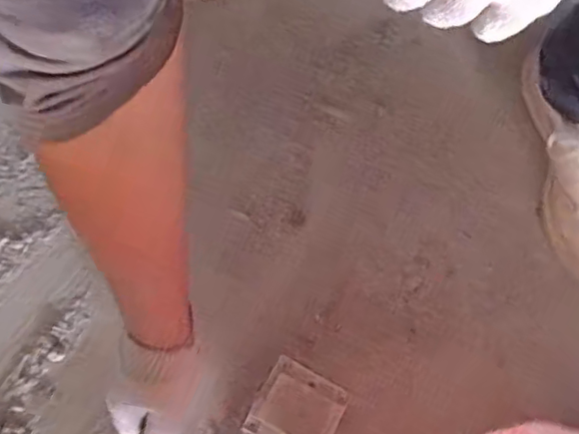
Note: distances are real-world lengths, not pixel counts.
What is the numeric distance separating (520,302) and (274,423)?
291mm

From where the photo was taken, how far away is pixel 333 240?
0.66 m

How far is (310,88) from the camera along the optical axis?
70.2 centimetres

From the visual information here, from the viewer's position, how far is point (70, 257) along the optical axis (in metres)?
0.63

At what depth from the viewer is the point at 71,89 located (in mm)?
304

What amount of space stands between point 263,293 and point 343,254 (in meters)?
0.10

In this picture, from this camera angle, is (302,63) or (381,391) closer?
(381,391)

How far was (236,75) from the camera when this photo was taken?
67.5 centimetres

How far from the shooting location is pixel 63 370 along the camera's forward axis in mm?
605

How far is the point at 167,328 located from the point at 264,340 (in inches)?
6.93

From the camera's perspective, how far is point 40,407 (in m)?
0.59

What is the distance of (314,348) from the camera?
0.62 metres

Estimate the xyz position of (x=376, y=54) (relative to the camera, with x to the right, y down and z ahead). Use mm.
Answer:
(105, -196, 729)

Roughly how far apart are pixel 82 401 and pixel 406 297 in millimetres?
352

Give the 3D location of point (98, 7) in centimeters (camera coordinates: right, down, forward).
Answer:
(-8.3, -9.1, 26.2)

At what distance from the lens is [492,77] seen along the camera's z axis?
734mm

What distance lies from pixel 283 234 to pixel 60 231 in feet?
0.79

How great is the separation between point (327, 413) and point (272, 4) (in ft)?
1.50

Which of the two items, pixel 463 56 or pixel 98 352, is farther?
pixel 463 56

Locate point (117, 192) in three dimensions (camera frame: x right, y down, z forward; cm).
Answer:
(-9.9, -1.4, 34.2)
